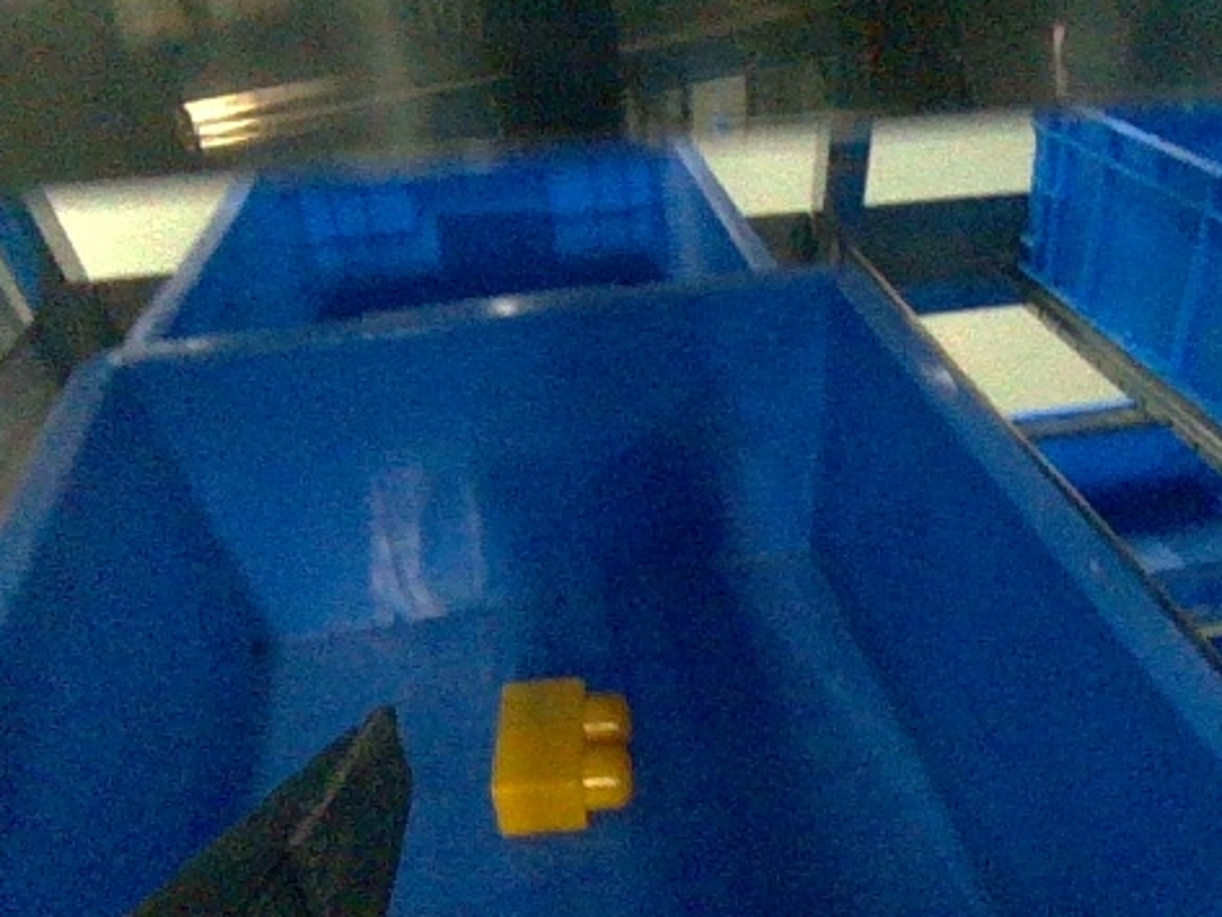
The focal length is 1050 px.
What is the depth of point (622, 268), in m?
0.916
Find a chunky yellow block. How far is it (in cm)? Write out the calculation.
Pixel: (560, 755)
Edges: (558, 680), (565, 832)
Size in the image = √((565 − 558)² + (832 − 680)²) = 152 px
Actual size ≈ 7.3 cm
Distance = focal length × actual size / size in the image = 1050 × 7.3 / 152 = 50.4 cm
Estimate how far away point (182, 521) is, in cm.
47.4
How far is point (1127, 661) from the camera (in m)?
0.318
